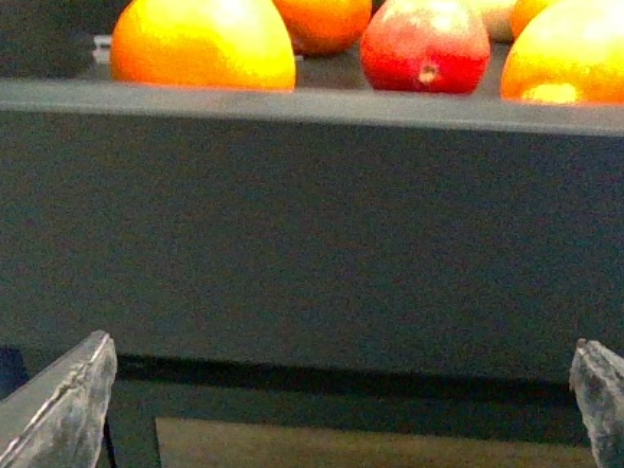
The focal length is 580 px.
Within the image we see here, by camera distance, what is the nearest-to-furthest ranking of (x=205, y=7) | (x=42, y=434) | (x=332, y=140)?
(x=42, y=434) < (x=332, y=140) < (x=205, y=7)

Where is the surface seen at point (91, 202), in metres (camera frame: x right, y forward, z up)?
(-0.065, 0.168, 0.009)

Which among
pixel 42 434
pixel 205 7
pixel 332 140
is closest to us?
pixel 42 434

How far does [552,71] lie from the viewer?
246mm

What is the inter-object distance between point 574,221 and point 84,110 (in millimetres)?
140

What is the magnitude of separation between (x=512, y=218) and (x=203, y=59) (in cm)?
14.2

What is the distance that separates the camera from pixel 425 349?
19.0cm

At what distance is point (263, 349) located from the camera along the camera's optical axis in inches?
7.61

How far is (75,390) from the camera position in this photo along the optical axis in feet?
0.271

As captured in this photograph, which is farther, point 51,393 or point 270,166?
point 270,166

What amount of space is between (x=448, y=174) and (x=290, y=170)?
4.4 cm

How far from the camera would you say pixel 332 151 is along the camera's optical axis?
0.522 ft

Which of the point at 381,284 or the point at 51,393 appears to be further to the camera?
the point at 381,284

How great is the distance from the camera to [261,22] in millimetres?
251

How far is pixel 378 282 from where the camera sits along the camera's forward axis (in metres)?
0.179

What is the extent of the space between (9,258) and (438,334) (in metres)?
0.139

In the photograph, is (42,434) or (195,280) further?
(195,280)

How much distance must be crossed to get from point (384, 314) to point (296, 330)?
0.096 ft

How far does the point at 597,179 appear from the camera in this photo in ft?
0.520

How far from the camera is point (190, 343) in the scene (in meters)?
0.193

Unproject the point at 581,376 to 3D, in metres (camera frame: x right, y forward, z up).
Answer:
(0.047, 0.101, -0.025)

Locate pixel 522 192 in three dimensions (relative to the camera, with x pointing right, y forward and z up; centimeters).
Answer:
(5.9, 16.2, 1.2)

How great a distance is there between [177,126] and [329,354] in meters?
0.090
